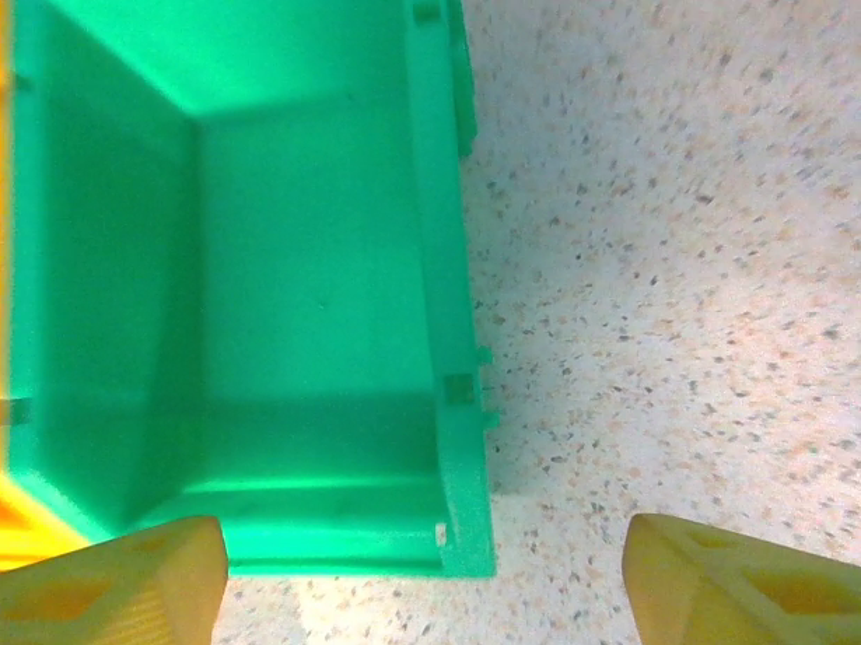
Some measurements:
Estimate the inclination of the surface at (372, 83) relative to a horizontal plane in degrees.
85
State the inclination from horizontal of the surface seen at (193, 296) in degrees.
87
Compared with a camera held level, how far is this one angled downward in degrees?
79
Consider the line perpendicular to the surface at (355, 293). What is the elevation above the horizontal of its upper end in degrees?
89
